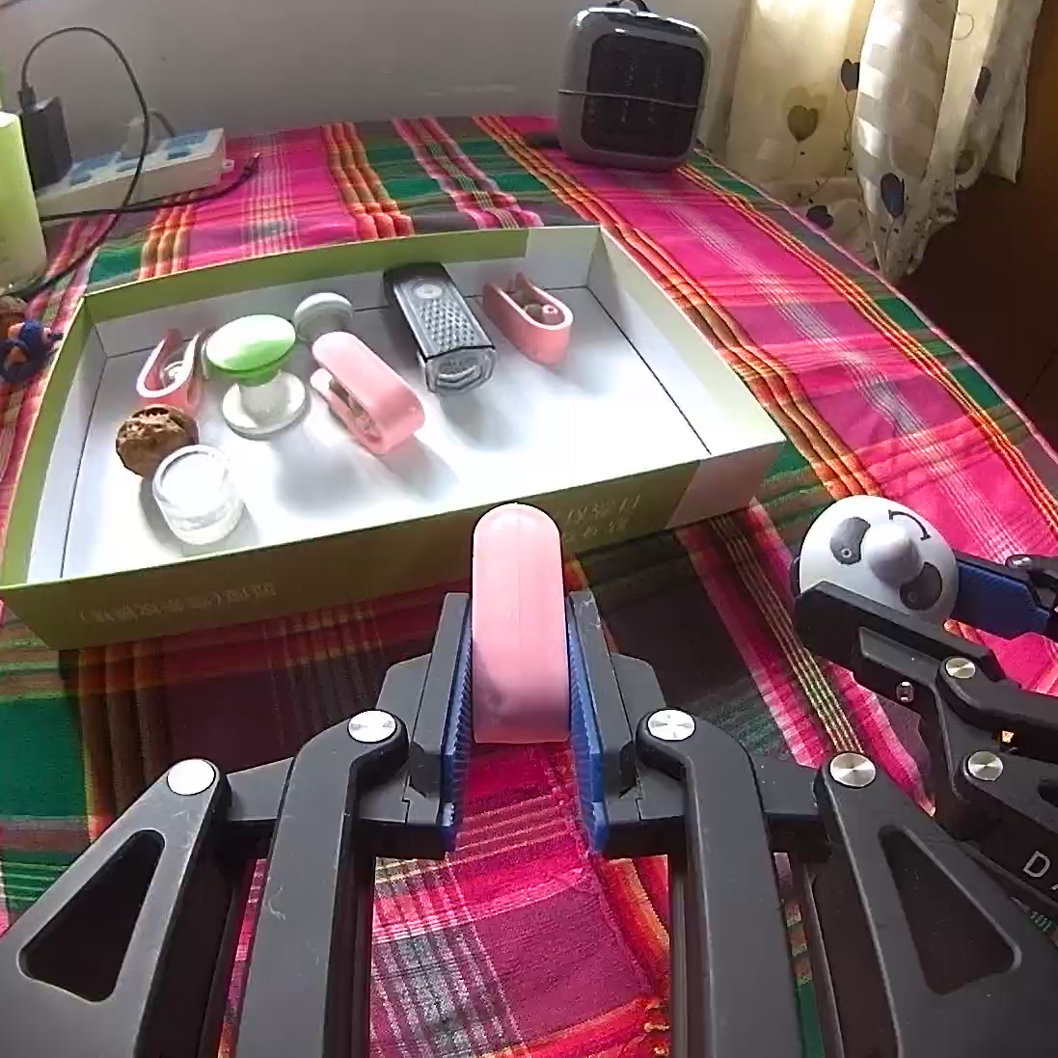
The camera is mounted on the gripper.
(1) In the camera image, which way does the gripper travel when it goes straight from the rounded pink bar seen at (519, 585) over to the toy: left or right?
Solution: right
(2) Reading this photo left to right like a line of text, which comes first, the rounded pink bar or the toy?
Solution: the rounded pink bar
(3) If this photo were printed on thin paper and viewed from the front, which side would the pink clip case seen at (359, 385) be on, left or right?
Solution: left
